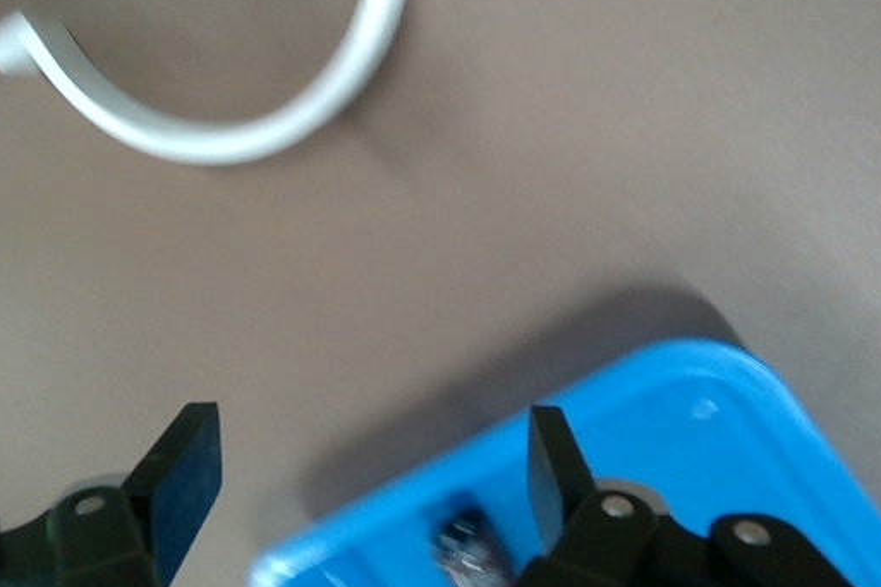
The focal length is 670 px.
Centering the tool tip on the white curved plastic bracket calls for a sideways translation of 14 cm to the left.
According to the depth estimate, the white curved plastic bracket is 26 cm from the camera.
